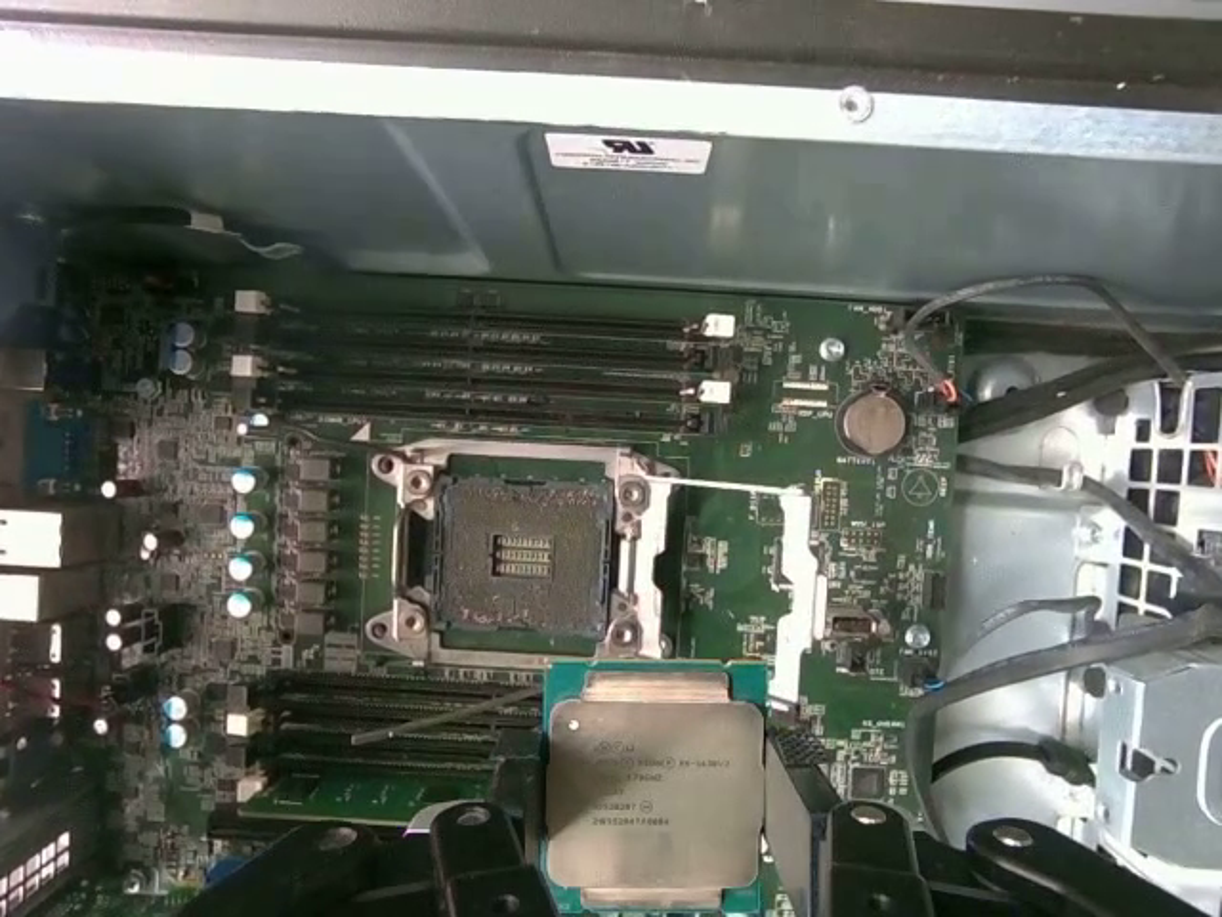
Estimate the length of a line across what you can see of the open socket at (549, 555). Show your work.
Real span ≈ 8.7 cm
Edge pixels: (394, 550), (656, 559)
Span in the image = sqrt((656 - 394)^2 + (559 - 550)^2) = 262 px
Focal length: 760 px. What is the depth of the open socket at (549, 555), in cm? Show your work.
Depth = focal length * real span / span in the image = 760 * 8.7 / 262 = 25.2 cm
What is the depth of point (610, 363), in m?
0.25
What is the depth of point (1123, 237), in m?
0.17
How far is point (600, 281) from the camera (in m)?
0.25
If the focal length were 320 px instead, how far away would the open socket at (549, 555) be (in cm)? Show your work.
Depth = focal length * real span / span in the image = 320 * 8.7 / 262 = 10.6 cm
